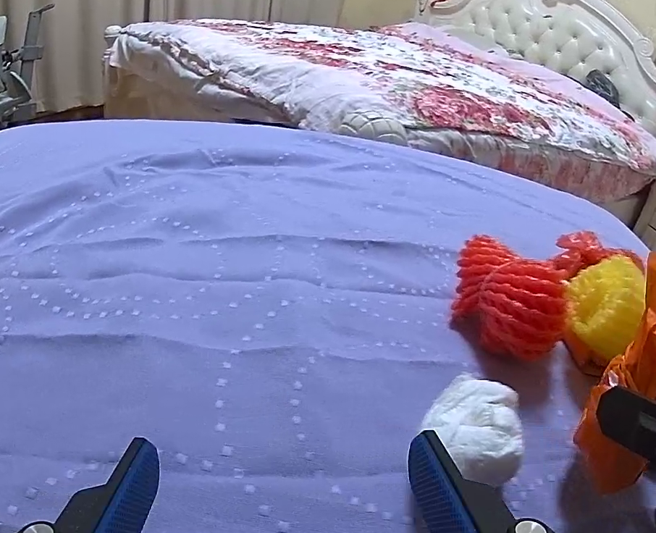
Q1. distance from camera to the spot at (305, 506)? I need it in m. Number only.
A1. 0.135

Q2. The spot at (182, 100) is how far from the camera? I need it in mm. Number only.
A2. 977

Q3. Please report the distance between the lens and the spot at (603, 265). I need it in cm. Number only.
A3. 20.8

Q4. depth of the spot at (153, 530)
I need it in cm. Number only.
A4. 11.6

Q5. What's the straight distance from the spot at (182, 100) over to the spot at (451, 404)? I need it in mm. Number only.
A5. 1019

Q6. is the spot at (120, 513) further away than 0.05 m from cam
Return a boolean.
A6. True

